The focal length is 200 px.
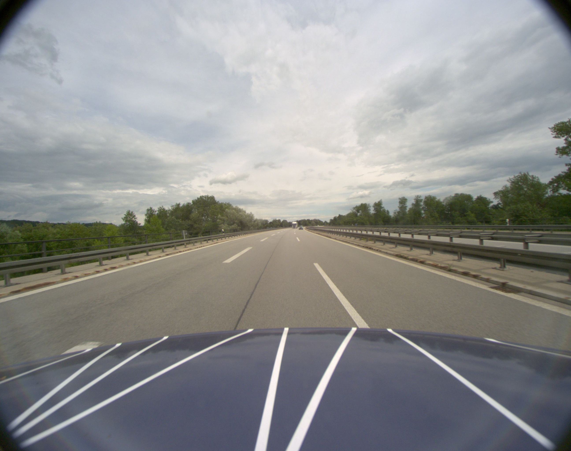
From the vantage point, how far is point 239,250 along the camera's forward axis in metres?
13.9

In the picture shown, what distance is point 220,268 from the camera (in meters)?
8.04

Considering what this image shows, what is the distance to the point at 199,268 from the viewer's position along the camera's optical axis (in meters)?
7.94

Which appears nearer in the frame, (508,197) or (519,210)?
(519,210)

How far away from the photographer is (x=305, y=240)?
67.1 feet

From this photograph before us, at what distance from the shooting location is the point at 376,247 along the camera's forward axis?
1237 cm

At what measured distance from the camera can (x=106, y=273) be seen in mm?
7303

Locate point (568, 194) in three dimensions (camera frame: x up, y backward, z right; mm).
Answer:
(4643, -27962, 39284)

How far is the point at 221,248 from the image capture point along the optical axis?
49.6ft

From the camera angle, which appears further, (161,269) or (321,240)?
(321,240)

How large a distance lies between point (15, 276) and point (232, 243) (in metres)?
13.7

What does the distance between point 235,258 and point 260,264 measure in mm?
2170

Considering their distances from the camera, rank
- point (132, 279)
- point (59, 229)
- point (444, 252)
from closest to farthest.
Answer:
point (132, 279), point (444, 252), point (59, 229)

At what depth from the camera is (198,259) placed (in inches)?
401

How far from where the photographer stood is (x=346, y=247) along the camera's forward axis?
1399 cm

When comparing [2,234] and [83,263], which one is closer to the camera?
[83,263]

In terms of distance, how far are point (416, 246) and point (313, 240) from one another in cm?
1220

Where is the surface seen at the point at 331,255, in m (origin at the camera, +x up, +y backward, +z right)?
(-1.49, -10.78, 2.42)

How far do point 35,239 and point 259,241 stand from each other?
1995 inches

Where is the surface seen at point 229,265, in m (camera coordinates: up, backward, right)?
(-1.61, -8.64, -2.46)

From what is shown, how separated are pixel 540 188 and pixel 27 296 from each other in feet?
196

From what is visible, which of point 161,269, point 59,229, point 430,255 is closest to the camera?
point 161,269

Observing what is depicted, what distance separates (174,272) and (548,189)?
61.4 meters
